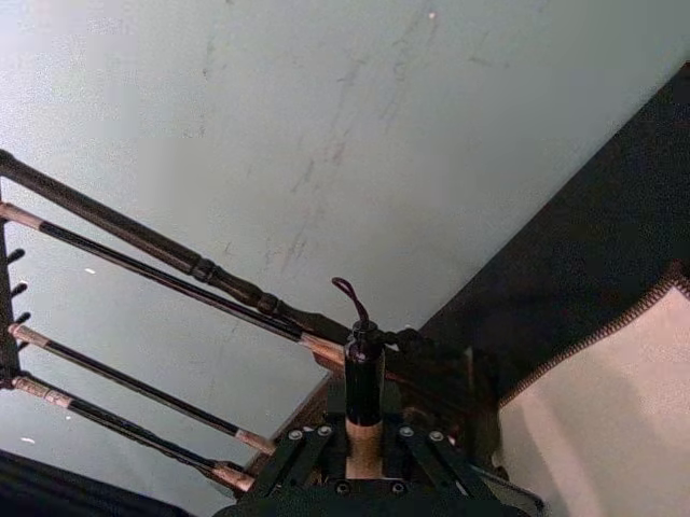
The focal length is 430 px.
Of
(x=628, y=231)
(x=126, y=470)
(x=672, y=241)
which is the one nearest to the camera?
(x=672, y=241)

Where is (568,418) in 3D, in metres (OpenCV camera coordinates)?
(0.115, 0.081, 0.214)

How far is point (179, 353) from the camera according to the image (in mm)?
577

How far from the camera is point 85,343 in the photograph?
1.971 ft

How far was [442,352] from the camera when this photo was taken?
0.952ft

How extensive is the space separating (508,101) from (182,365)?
52.0 centimetres

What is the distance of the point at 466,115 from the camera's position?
0.316m

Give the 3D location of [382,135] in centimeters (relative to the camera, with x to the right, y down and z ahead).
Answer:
(3.2, -9.8, 33.7)

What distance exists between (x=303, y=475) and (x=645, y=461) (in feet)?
0.479

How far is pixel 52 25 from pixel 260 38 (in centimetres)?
17.1

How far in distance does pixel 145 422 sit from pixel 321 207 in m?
0.568

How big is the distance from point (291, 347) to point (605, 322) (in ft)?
1.220

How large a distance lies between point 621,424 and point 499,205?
0.675 ft

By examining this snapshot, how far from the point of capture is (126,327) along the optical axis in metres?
0.562

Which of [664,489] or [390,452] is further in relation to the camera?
[664,489]

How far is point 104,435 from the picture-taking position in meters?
0.787

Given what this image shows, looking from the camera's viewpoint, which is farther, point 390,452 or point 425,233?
point 425,233

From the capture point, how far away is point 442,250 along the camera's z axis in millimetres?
394

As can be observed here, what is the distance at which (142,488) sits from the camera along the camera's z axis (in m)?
0.917

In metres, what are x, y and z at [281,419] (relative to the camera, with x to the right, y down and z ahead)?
(-0.091, 0.241, 0.634)

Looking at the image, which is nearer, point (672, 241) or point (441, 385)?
point (672, 241)

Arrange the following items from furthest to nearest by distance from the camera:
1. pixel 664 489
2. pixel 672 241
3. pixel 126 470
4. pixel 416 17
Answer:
pixel 126 470 → pixel 416 17 → pixel 672 241 → pixel 664 489

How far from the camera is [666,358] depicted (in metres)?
0.182
